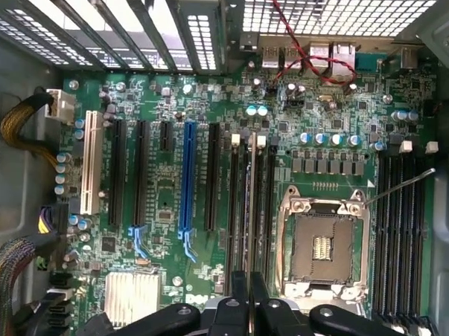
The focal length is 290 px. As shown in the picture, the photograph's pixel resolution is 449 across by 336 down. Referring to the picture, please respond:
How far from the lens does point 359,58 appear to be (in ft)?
0.789

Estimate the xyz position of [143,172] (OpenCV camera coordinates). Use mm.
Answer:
(-69, 4, 249)

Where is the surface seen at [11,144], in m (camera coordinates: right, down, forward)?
(-0.149, -0.016, 0.202)

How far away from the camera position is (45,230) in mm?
215

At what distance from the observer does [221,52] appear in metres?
0.209

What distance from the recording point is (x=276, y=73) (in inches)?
9.95

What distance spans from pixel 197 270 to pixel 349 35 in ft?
0.725

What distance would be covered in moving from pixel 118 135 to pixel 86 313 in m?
0.158

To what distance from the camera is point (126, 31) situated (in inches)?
7.25

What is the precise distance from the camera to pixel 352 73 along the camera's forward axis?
222 mm

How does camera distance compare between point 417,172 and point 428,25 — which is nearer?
point 428,25

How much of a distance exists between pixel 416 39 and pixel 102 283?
31.8cm

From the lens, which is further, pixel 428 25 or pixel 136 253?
pixel 136 253

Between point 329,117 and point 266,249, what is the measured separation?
125mm

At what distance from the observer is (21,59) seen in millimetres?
218

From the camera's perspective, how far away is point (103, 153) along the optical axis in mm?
254

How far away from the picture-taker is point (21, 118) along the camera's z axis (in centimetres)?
18.8

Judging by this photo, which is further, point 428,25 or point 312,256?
point 312,256

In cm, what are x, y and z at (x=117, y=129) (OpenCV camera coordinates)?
(-8.9, -3.2, 24.6)

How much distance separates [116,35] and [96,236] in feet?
0.541

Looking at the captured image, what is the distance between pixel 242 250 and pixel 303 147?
0.102m
